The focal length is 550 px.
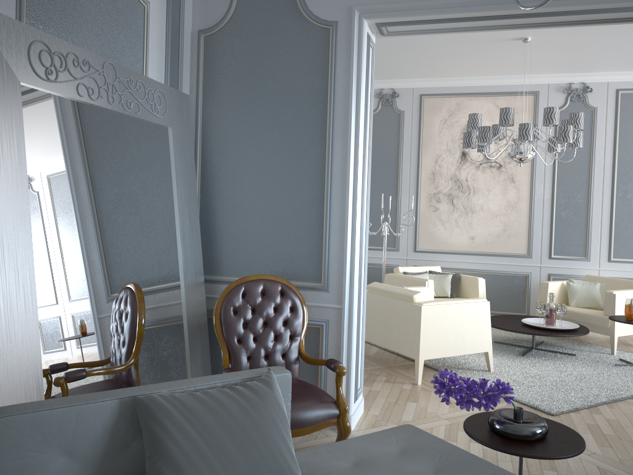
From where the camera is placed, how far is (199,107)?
313 cm

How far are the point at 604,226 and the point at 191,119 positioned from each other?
471cm

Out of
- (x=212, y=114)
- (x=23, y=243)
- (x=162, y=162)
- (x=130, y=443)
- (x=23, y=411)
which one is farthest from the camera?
(x=212, y=114)

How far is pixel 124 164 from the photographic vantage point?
2.45m

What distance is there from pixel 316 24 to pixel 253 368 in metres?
1.82

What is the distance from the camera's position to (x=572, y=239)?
5.96 metres

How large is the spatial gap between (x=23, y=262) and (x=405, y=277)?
4.19 m

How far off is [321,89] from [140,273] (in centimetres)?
134

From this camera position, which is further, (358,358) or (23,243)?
(358,358)

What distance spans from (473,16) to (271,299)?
69.6 inches

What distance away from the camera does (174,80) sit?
9.80 feet

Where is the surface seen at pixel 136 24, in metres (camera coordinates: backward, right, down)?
(-2.63, -0.87, -0.98)

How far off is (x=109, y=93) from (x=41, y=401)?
1444mm

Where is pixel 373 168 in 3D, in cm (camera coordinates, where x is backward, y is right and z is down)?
(-655, 68, -71)

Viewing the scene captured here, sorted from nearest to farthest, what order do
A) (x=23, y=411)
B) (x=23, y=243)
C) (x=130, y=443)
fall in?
(x=23, y=411)
(x=130, y=443)
(x=23, y=243)

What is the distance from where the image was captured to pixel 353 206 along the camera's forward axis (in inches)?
115

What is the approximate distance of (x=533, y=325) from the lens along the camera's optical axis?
4.67m

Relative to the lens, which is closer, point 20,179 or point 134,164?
point 20,179

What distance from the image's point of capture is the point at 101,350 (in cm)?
221

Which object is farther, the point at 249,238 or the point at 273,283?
the point at 249,238

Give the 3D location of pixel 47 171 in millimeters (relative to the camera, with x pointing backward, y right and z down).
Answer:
(-2001, -981, -208)

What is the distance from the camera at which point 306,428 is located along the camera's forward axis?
2.39 metres

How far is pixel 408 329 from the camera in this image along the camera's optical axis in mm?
3915
